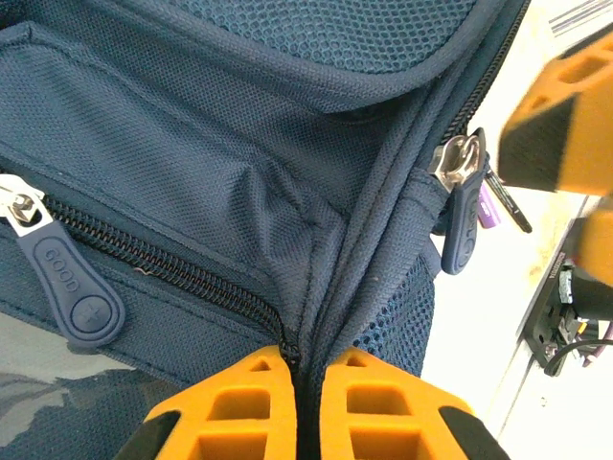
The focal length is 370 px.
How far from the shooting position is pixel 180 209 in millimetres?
115

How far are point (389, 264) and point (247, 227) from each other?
49 millimetres

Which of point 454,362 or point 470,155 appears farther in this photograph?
point 454,362

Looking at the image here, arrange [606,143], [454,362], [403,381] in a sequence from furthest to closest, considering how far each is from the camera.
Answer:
[454,362] → [606,143] → [403,381]

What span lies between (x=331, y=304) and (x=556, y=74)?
0.097 meters

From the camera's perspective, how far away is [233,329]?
0.123 m

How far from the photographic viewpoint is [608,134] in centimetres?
10.2

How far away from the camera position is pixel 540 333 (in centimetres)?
38.4

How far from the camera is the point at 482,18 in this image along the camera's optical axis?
8.8 centimetres

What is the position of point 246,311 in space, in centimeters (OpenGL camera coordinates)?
(-1.8, -2.8, -12.3)

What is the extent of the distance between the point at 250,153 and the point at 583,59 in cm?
10.1

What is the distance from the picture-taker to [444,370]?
1.008 feet

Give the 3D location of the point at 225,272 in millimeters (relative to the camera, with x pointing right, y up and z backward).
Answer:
(-24, -14, -119)

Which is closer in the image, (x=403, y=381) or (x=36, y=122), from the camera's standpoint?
(x=403, y=381)

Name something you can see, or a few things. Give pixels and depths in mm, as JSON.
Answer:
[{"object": "backpack", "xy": [240, 183], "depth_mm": 116}]

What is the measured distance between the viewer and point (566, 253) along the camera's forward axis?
43.8 cm

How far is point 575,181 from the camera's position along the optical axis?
0.362 feet

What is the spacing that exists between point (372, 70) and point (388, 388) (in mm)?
67
